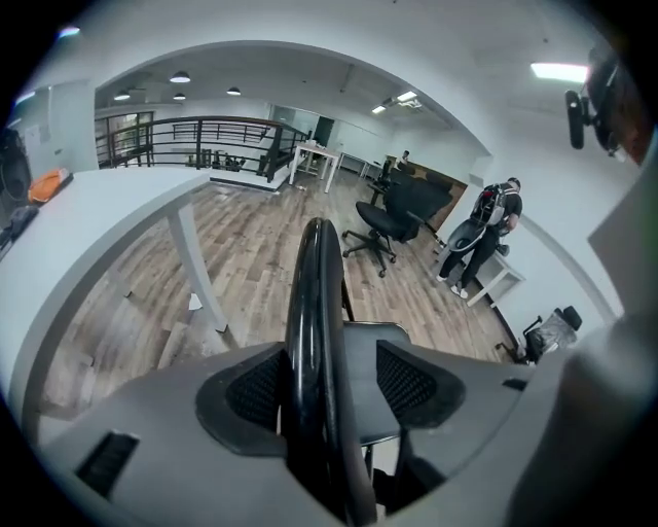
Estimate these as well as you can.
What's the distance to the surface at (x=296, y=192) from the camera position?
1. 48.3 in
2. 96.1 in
2.
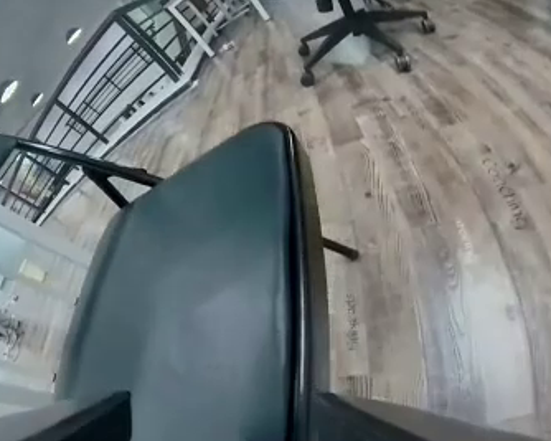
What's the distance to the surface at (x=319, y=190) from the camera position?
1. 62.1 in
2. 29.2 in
2.
